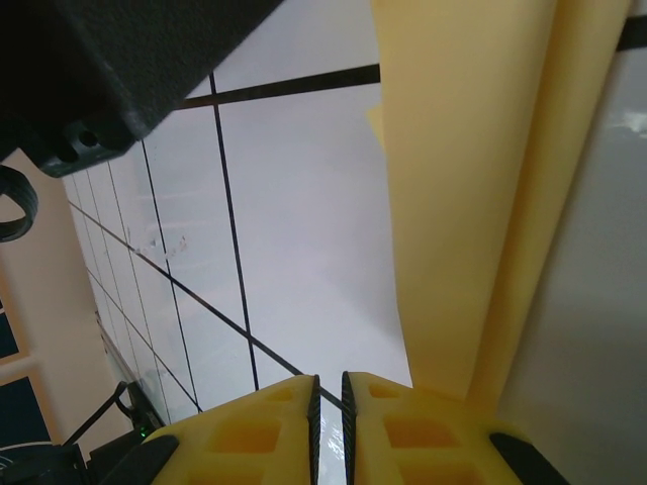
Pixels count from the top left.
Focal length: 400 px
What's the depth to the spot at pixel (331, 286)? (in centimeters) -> 12.0 centimeters.
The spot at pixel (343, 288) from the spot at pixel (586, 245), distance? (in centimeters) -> 6.5 centimeters.
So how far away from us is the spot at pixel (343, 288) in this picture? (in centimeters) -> 11.6 centimeters.
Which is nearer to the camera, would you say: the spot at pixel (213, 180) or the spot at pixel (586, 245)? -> The spot at pixel (586, 245).
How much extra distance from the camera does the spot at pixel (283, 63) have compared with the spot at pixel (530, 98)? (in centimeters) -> 4.9 centimeters.
